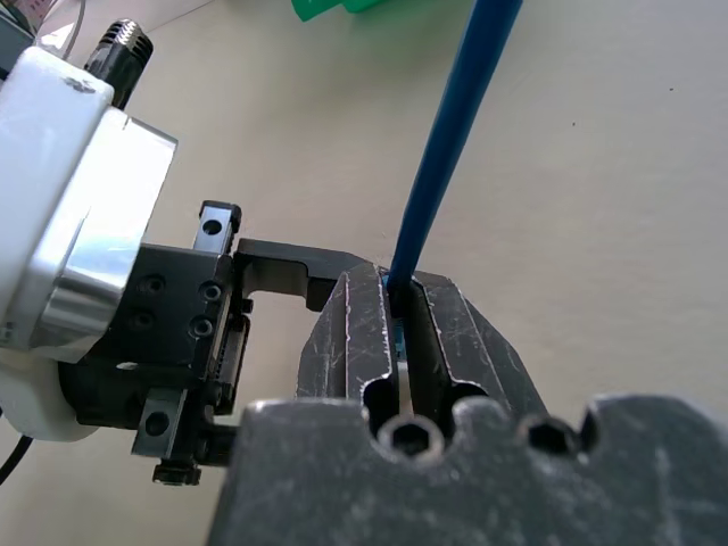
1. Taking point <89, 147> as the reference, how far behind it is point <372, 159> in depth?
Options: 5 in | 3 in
5 in
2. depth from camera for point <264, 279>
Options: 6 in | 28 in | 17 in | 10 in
6 in
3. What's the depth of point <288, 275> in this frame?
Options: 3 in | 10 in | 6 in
6 in
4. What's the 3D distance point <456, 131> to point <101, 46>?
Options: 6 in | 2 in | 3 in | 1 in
3 in
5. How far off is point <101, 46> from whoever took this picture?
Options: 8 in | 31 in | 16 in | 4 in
4 in
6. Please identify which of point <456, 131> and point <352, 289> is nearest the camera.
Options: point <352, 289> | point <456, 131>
point <456, 131>
